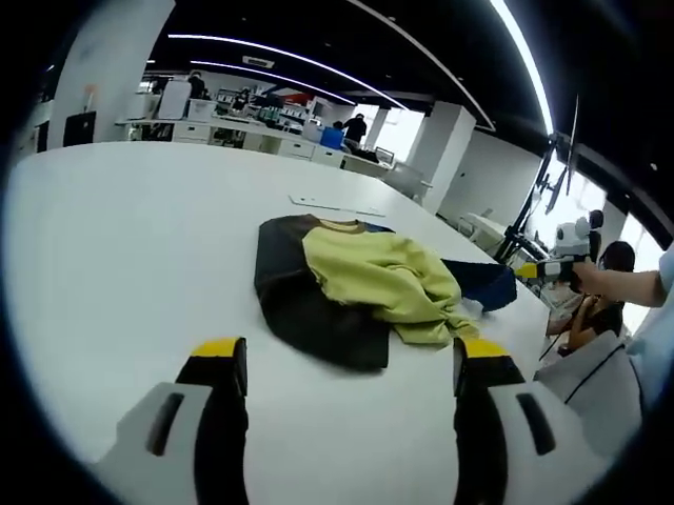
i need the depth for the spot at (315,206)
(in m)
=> 0.524 meters.
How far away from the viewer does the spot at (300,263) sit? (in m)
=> Its depth is about 0.276 meters.
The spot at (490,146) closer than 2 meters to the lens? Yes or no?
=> No.
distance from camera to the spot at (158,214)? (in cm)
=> It's 26.9 centimeters away.
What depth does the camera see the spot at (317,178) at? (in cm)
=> Close to 78.0 centimeters.
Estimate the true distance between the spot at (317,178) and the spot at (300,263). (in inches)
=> It's about 22.7 inches.
